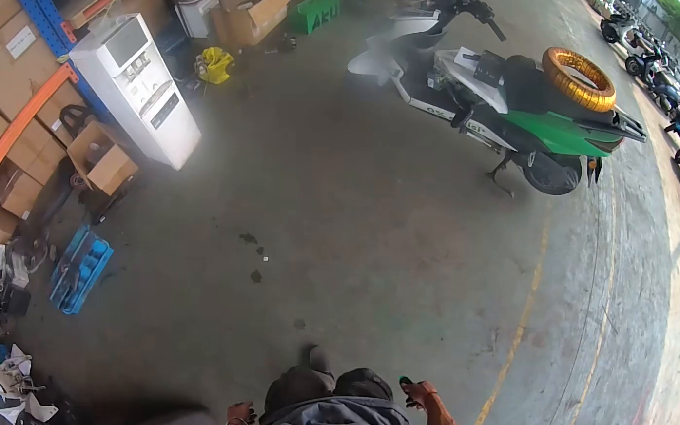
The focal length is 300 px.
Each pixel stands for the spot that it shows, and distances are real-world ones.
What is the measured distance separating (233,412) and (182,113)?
1602mm

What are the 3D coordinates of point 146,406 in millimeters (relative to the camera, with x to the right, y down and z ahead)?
(-989, 1021, 1088)

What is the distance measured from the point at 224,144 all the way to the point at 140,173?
635mm

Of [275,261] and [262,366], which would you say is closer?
[262,366]

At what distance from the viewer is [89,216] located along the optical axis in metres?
1.538

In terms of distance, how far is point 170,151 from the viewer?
5.252ft

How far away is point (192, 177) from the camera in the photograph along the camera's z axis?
1.751 meters

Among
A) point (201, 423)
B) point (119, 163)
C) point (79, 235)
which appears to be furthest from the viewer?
point (119, 163)

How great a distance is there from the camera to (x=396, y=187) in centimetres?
176.5

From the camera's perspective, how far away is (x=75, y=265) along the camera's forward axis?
1220 millimetres

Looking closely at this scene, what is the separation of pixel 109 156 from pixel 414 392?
6.516 feet

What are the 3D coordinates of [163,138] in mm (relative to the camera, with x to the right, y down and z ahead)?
(-1003, -452, 1493)

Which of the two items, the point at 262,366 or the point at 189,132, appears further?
the point at 189,132

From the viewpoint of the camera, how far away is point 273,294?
146.8 centimetres

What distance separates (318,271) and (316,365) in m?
0.478

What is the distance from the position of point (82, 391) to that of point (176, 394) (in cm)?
70.4

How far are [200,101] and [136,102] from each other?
0.939m

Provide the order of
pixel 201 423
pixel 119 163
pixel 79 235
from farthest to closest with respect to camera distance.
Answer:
pixel 119 163
pixel 79 235
pixel 201 423

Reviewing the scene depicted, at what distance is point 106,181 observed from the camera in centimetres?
153.1

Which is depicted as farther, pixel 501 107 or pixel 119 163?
pixel 119 163

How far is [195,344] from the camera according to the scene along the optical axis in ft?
4.441

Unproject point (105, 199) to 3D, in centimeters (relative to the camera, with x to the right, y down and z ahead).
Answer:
(-159.6, -12.1, 160.8)

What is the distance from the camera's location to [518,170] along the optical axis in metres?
1.781
